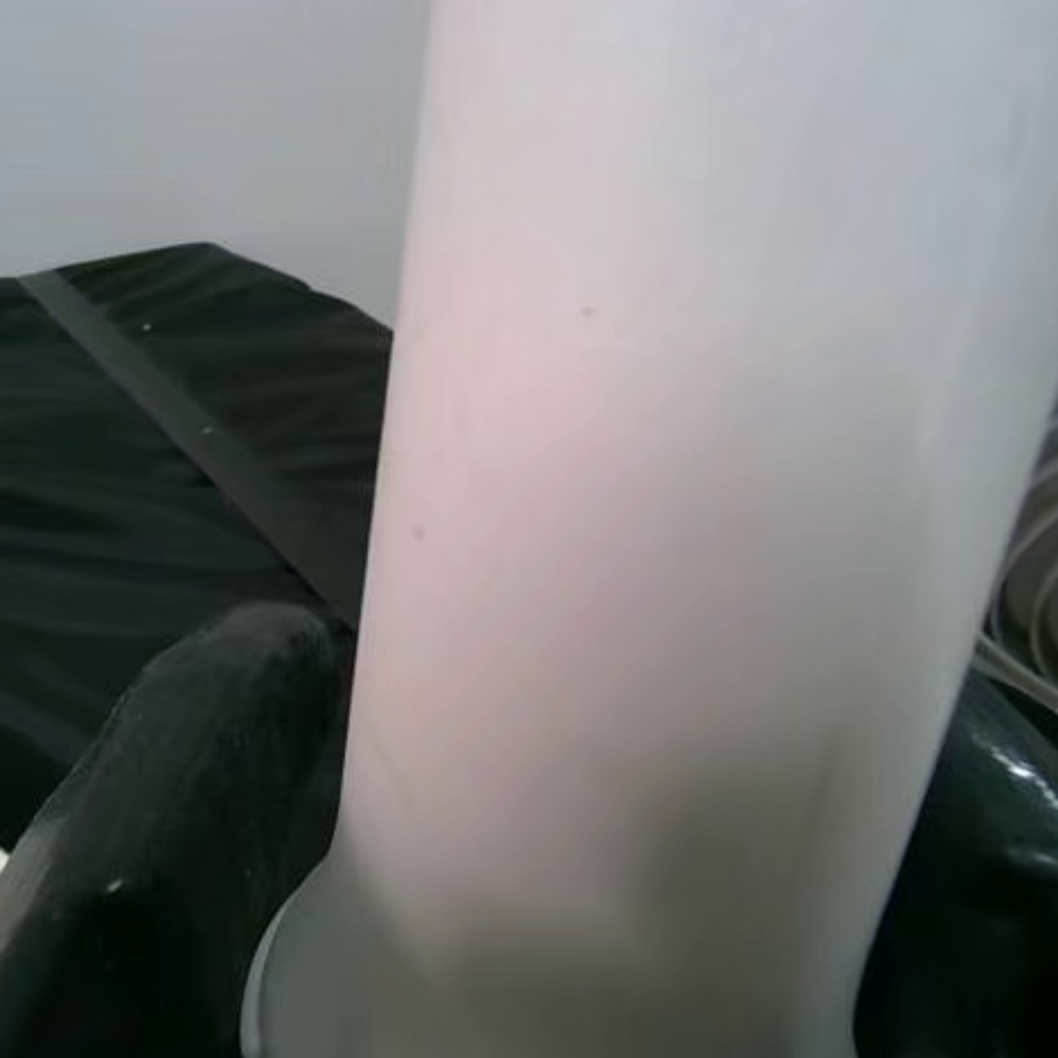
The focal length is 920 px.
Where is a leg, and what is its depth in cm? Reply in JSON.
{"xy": [677, 450], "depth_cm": 5.2}
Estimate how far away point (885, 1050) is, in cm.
6.1
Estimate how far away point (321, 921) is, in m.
0.068
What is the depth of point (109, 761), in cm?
6.7
